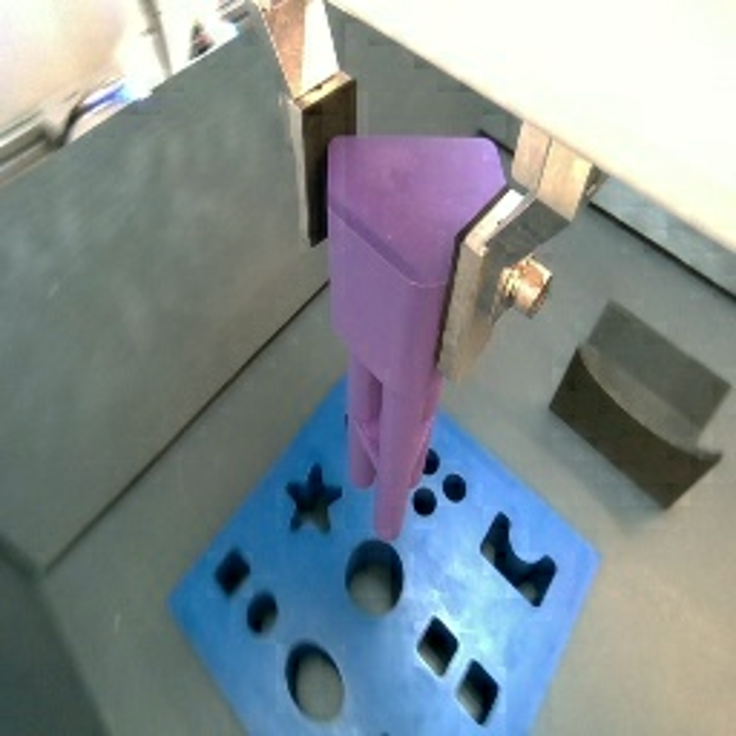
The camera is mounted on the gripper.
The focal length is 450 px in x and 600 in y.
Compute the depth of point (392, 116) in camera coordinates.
Seen from the camera, point (392, 116) lies at a depth of 507 mm.
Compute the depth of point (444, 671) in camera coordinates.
Seen from the camera, point (444, 671) lies at a depth of 305 mm.
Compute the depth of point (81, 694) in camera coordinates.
Seen from the camera, point (81, 694) lies at a depth of 333 mm.
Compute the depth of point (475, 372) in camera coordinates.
Seen from the camera, point (475, 372) lies at a depth of 461 mm.
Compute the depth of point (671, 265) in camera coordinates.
Seen from the camera, point (671, 265) lies at a depth of 518 mm.
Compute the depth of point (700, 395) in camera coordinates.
Seen from the camera, point (700, 395) lies at a depth of 420 mm.
